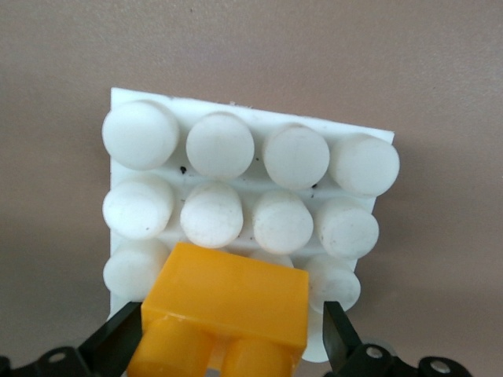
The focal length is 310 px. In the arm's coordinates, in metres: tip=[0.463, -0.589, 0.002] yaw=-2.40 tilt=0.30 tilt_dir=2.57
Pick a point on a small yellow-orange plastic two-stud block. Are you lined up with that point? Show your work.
Small yellow-orange plastic two-stud block: at (228, 313)
Where the gripper would land: (234, 295)
Error right in the image ~ -0.002 m
Error up in the image ~ 0.035 m (measured in the arm's xy plane; from this camera angle, the point appears below the landing spot)
Image right, in the arm's axes = (cos(yaw), sin(yaw)) = (cos(-2.40), sin(-2.40)) = (-0.737, -0.675)
Image up, in the arm's axes = (-sin(yaw), cos(yaw)) = (0.675, -0.737)
Move = error right * image right + error up * image up = -0.002 * (-0.737, -0.675) + 0.035 * (0.675, -0.737) = (0.025, -0.024) m
New position = tip + move = (0.463, -0.589) + (0.025, -0.024) = (0.488, -0.613) m
Distance to move = sqrt(0.025**2 + (-0.024)**2) = 0.035 m
Lined up (within 0.02 m)? 0.035 >= 0.02, so no
